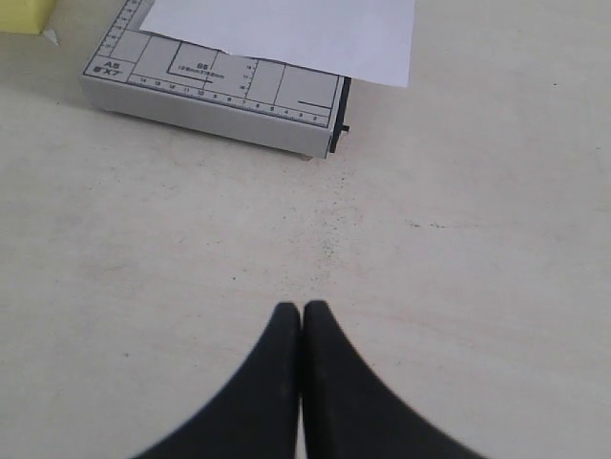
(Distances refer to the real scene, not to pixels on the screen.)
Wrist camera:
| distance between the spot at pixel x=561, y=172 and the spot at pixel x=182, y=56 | 30.2 cm. |
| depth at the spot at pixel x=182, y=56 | 34.2 cm. |
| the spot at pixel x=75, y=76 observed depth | 37.4 cm. |
